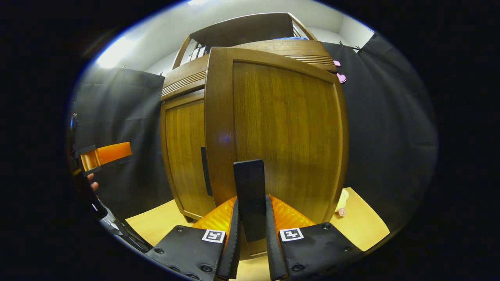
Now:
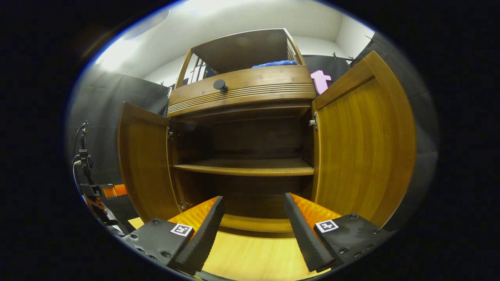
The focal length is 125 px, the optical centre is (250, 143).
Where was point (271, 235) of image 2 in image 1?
hidden
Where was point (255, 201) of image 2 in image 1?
hidden
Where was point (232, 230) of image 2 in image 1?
hidden
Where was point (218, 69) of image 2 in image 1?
hidden
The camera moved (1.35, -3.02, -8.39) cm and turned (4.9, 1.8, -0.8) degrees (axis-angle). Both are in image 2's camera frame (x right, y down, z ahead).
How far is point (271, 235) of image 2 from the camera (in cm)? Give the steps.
In image 1: hidden, so can't triangulate
Depth ≈ 44.3 cm
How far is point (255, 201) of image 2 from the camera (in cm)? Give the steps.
In image 1: hidden, so can't triangulate
Depth ≈ 75.9 cm
